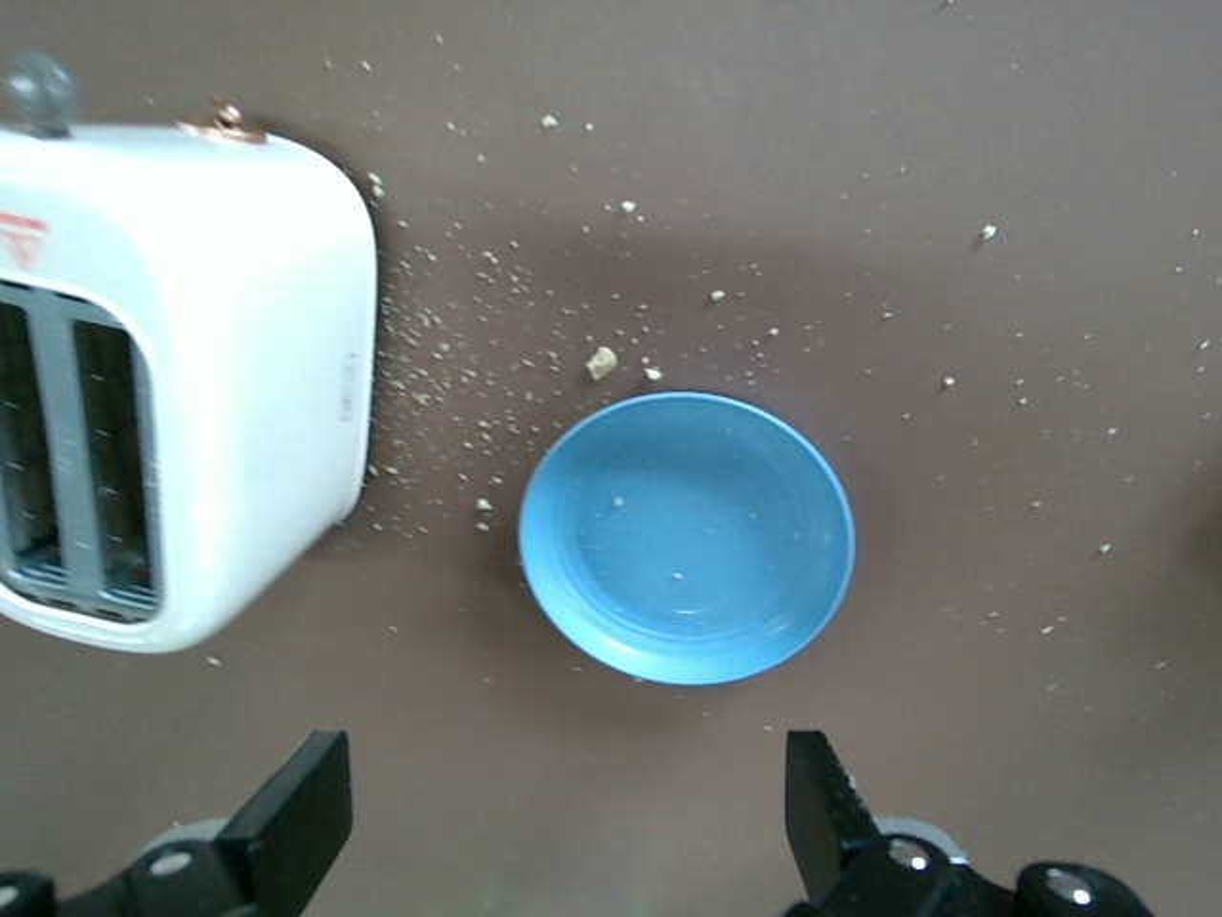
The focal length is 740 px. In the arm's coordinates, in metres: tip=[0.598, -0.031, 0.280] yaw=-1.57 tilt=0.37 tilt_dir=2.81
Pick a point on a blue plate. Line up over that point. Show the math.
Blue plate: at (684, 530)
Going straight down, the gripper lands at: (659, 365)
Gap right in the picture ≈ 0.017 m
Gap up in the picture ≈ -0.102 m
Picture right, in the arm's axes = (cos(yaw), sin(yaw)) = (cos(-1.57), sin(-1.57)) = (0.001, -1.000)
Picture up, in the arm's axes = (-sin(yaw), cos(yaw)) = (1.000, 0.001)
Move = gap right × picture right + gap up × picture up = 0.017 × (0.001, -1.000) + (-0.102) × (1.000, 0.001) = (-0.102, -0.017) m
Goal = tip + move = (0.598, -0.031) + (-0.102, -0.017) = (0.496, -0.048) m
Distance to move = √((-0.102)² + (-0.017)²) = 0.103 m
Already lined up (within 0.02 m)? 0.103 ≥ 0.02, so no
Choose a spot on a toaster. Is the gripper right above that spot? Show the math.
Toaster: at (188, 266)
Going straight down, the gripper lands at: (659, 365)
Gap right in the picture ≈ -0.162 m
Gap up in the picture ≈ 0.082 m
Picture right, in the arm's axes = (cos(yaw), sin(yaw)) = (cos(-1.57), sin(-1.57)) = (0.001, -1.000)
Picture up, in the arm's axes = (-sin(yaw), cos(yaw)) = (1.000, 0.001)
Move = gap right × picture right + gap up × picture up = -0.162 × (0.001, -1.000) + 0.082 × (1.000, 0.001) = (0.082, 0.162) m
Goal = tip + move = (0.598, -0.031) + (0.082, 0.162) = (0.680, 0.131) m
Distance to move = √(0.082² + 0.162²) = 0.182 m
Lined up (within 0.02 m)? 0.182 ≥ 0.02, so no
